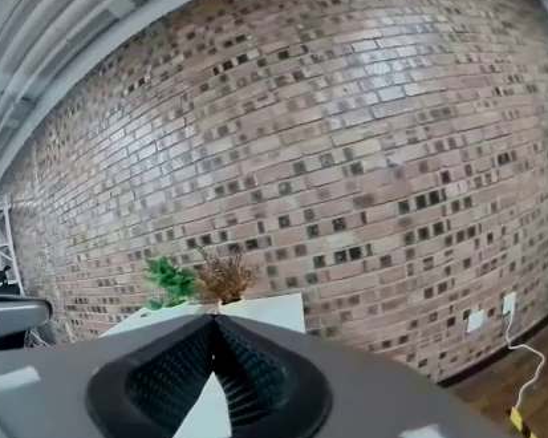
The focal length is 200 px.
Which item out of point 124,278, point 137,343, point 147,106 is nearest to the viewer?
point 137,343

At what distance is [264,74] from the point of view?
2.417ft

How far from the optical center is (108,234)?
0.843m

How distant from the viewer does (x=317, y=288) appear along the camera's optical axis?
30.50 inches

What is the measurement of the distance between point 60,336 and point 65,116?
6.246 feet

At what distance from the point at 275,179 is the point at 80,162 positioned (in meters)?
1.182

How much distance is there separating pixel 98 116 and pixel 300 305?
1428mm

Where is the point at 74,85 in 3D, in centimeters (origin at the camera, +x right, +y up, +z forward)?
(-132.3, 98.9, 80.4)

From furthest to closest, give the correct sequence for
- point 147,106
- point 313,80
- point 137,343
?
1. point 147,106
2. point 313,80
3. point 137,343

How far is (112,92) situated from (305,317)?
60.49 inches

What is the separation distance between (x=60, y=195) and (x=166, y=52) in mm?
1170

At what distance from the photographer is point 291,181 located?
75.9 centimetres

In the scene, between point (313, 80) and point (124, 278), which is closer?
point (313, 80)

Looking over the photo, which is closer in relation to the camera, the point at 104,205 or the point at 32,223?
the point at 104,205

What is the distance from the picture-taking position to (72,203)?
2.811ft

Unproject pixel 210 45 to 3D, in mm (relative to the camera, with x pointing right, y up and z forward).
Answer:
(-246, 821, 739)

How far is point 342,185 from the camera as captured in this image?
74.7 cm

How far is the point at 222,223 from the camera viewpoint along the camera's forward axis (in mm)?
789

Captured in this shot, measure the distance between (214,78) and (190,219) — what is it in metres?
0.637

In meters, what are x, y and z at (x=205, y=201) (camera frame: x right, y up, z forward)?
(-0.281, 0.076, 0.790)

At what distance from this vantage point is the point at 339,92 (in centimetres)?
72.3

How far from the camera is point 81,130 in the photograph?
81.9cm
